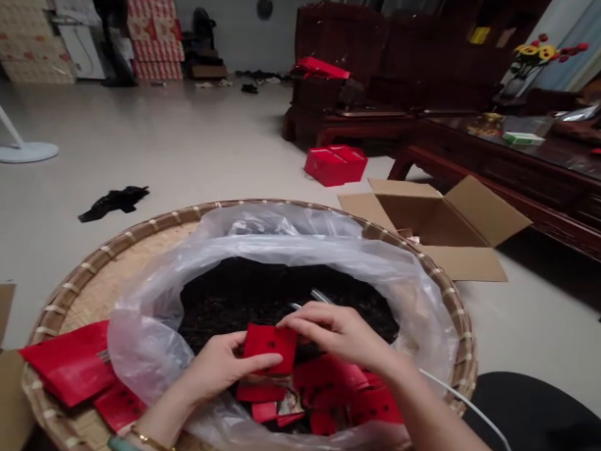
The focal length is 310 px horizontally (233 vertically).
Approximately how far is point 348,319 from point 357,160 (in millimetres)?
1718

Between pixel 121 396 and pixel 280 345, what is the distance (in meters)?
0.240

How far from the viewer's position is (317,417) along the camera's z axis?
0.378 metres

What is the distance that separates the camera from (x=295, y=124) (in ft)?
7.388

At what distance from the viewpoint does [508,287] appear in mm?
1309

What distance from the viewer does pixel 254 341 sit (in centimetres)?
35.9

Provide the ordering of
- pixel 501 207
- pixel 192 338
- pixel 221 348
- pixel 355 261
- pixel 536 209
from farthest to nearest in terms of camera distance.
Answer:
pixel 536 209 → pixel 501 207 → pixel 355 261 → pixel 192 338 → pixel 221 348

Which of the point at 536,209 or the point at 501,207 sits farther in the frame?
the point at 536,209

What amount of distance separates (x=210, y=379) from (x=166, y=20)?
17.018 ft

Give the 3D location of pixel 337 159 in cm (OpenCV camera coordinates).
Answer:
(21.6, -51.8, 182.3)

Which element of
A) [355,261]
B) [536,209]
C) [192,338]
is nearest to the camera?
[192,338]

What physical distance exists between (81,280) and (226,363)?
37.5 centimetres

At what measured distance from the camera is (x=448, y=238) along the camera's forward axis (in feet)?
4.080

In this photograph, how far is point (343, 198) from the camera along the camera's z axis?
1.206m

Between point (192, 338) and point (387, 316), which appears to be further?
point (387, 316)

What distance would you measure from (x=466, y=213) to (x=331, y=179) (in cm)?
84.0

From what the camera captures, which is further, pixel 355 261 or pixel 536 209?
pixel 536 209

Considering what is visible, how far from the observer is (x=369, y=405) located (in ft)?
1.321

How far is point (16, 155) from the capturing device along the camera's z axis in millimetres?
1808

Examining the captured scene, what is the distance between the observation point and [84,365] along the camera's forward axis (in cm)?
39.4

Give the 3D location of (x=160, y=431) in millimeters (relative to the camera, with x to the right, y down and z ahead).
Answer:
(-136, 266, 288)

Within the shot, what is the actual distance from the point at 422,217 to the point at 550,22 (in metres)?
2.801

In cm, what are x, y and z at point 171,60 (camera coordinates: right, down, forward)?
(-181.4, -307.7, 429.5)
